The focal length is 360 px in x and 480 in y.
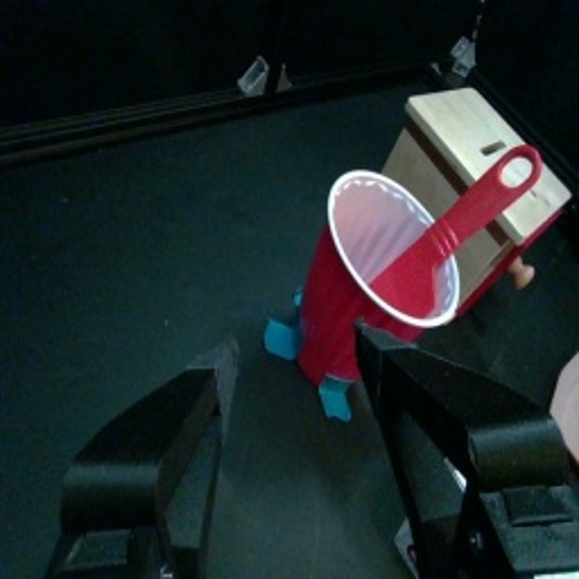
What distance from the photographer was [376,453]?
0.303 metres

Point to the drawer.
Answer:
(471, 141)

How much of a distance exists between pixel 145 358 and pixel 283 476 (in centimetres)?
12.9

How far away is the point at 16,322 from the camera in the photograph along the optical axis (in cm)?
26.3

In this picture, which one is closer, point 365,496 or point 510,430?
point 510,430

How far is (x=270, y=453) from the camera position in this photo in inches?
10.87

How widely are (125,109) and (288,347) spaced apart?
0.858 feet

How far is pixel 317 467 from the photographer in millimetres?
282

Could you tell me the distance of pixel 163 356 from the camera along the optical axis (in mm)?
286

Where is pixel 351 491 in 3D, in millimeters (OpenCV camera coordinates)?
(48, 120, 281)

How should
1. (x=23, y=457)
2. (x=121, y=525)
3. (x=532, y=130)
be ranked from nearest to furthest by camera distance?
(x=121, y=525) → (x=23, y=457) → (x=532, y=130)

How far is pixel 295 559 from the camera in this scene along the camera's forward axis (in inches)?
9.74

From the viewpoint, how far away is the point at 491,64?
2.681ft

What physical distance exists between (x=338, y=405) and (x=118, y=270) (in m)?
0.211

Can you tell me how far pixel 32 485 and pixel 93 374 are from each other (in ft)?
0.208

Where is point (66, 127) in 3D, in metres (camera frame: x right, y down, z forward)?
(-0.219, -0.120, 0.343)

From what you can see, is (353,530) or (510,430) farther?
(353,530)

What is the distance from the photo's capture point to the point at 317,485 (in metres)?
0.276
